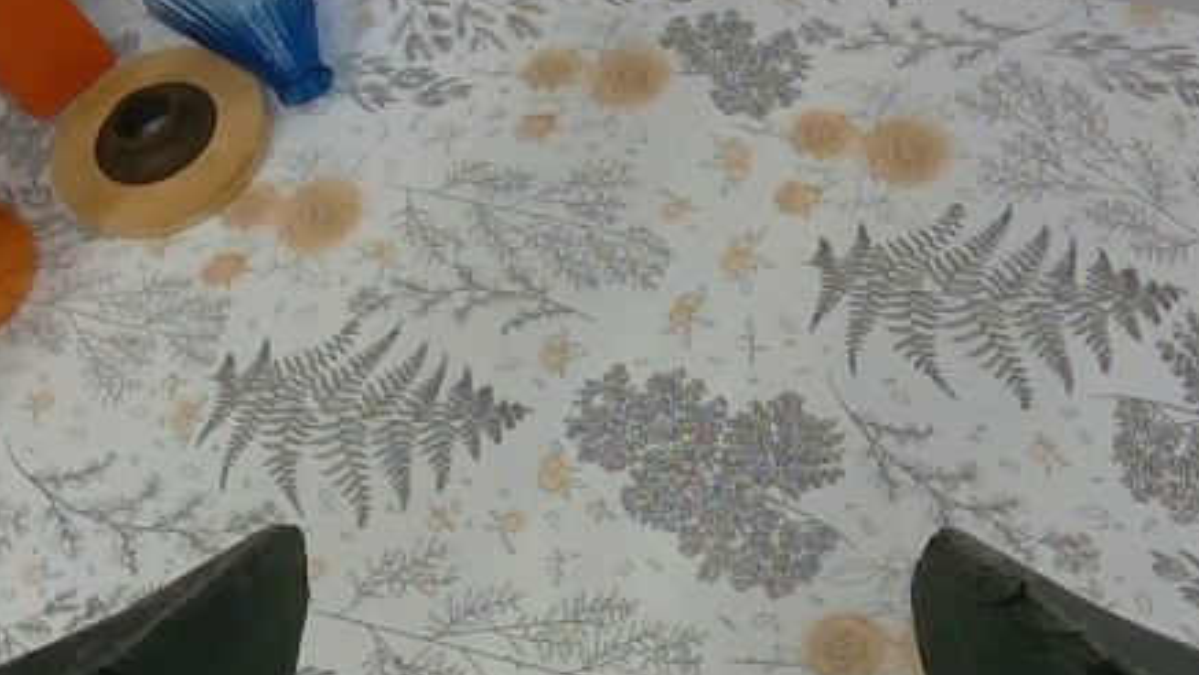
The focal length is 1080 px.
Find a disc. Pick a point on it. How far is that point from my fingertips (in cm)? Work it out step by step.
Where the fingertips would meet: pixel (605, 553), depth ≈ 14.9 cm
Disc: pixel (160, 146), depth ≈ 56.1 cm
Forward = object depth − fingertip depth = 56.1 − 14.9 = 41.2 cm
Right of the fingertips ≈ -23.9 cm
Down from the fingertips ≈ -16.4 cm
Total distance = √(forward² + right² + down²) = √(41.2² + (-23.9)² + (-16.4)²) = 50.4 cm
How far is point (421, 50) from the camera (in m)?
0.58
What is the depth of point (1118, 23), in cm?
51.9
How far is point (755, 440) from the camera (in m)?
0.46
